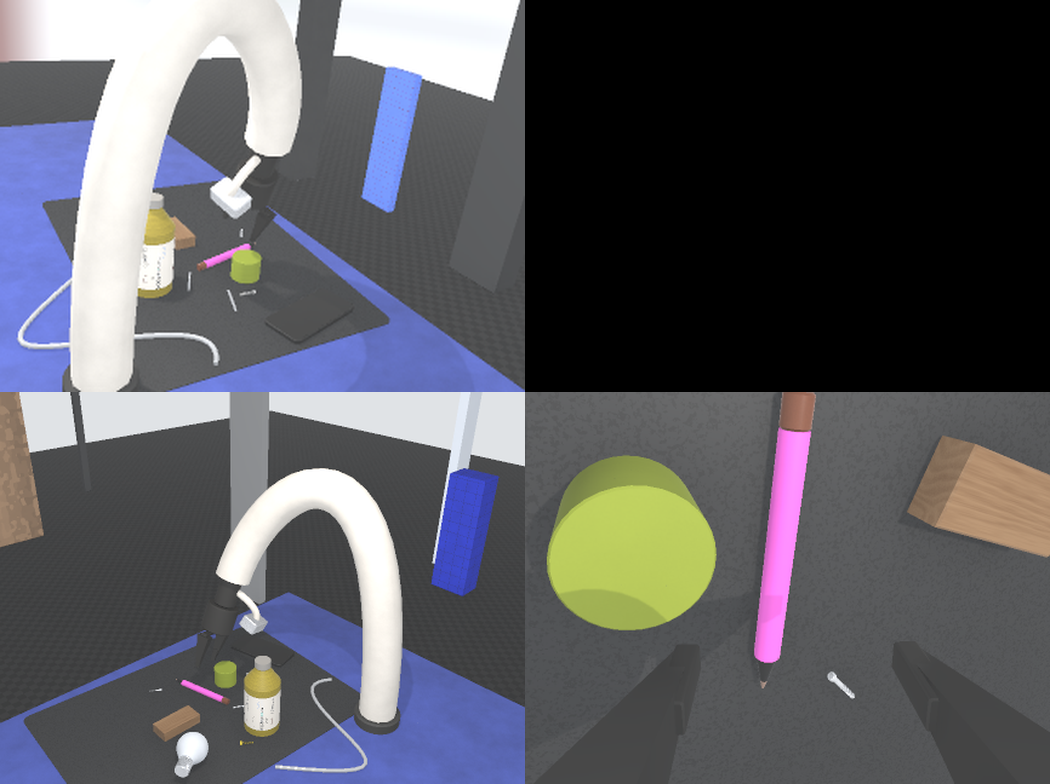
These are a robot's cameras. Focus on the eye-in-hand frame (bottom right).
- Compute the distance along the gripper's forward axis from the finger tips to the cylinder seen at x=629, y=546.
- 0.7 centimetres.
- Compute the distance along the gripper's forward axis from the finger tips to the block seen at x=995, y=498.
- 7.3 centimetres.
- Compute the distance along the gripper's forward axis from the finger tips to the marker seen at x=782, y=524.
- 5.2 centimetres.
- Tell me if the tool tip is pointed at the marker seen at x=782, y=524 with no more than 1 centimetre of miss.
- Nope.
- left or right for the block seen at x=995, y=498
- Right.
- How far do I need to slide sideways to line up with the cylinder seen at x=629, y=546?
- 4.8 centimetres left.
